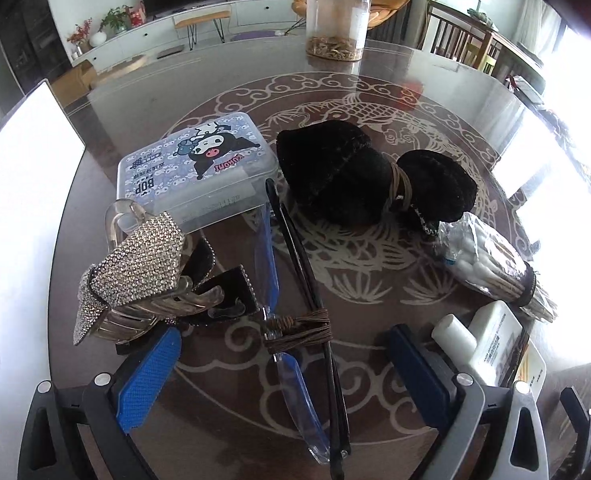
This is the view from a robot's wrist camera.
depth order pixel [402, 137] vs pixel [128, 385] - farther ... Pixel [402, 137].
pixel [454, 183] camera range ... 4.6in.
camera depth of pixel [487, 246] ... 4.3in.
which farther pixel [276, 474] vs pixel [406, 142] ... Pixel [406, 142].
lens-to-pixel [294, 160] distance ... 5.0in.
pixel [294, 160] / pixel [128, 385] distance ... 5.0in.
